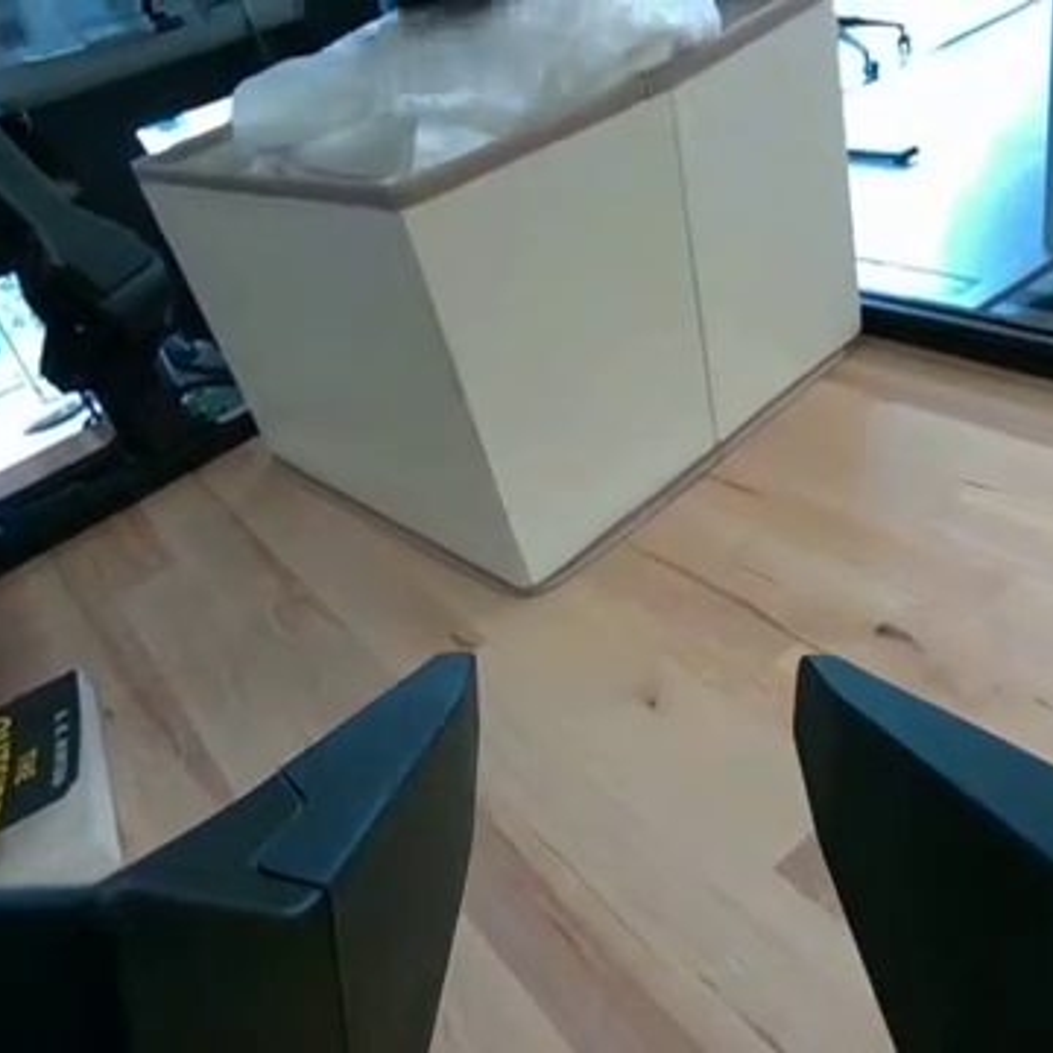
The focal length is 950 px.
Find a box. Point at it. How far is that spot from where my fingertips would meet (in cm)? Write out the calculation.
Where the fingertips would meet: pixel (646, 693), depth ≈ 10.9 cm
Box: pixel (516, 323), depth ≈ 40.4 cm
Forward = object depth − fingertip depth = 40.4 − 10.9 = 29.5 cm
Right of the fingertips ≈ -2.7 cm
Down from the fingertips ≈ -10.8 cm
Total distance = √(forward² + right² + down²) = √(29.5² + (-2.7)² + (-10.8)²) = 31.5 cm
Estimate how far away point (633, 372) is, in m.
0.461
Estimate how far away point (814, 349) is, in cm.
55.9
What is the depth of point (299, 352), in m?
0.509
